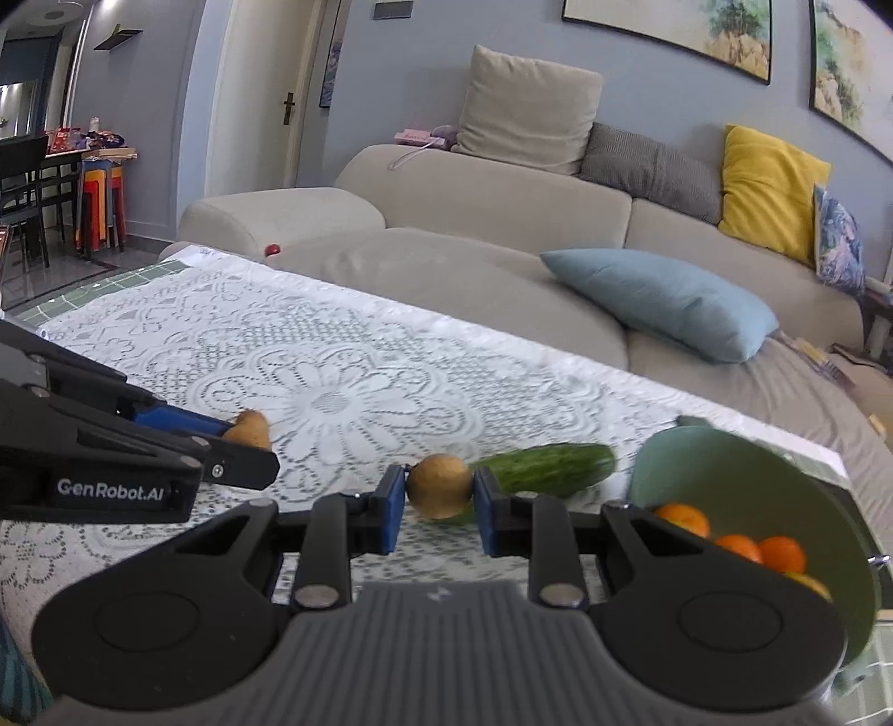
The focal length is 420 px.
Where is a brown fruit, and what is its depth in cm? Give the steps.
Position in the image: (438, 482)
Edges: (439, 454), (439, 519)
Size in the image = 519 - 454 = 65 px
Actual size ≈ 2.2 cm
Distance from the camera = focal length × actual size / size in the image = 420 × 2.2 / 65 = 14.2 cm
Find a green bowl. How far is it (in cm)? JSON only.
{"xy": [748, 492], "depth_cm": 23.9}
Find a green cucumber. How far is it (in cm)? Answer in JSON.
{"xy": [559, 469], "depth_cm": 27.1}
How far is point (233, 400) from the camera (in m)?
0.329
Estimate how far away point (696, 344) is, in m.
0.612
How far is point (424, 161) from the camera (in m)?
1.265
